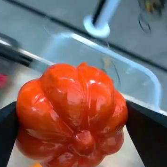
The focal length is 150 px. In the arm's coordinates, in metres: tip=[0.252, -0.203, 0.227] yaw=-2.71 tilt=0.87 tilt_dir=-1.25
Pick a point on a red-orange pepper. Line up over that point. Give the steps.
Red-orange pepper: at (71, 110)
Spot straight below the gripper: (76, 109)
Gap right in the image ~ -0.009 m
Gap up in the image ~ -0.011 m
Image right, in the arm's axes = (cos(yaw), sin(yaw)) = (cos(-2.71), sin(-2.71)) = (-0.908, -0.418)
Image up, in the arm's axes = (-sin(yaw), cos(yaw)) = (0.418, -0.908)
Move = gap right * image right + gap up * image up = -0.009 * (-0.908, -0.418) + (-0.011) * (0.418, -0.908) = (0.004, 0.014) m
New position = tip + move = (0.252, -0.203) + (0.004, 0.014) = (0.256, -0.189) m
Length of the move = sqrt(0.004**2 + 0.014**2) = 0.015 m
Lined up before moving (within 0.02 m)? 0.015 < 0.02, so yes
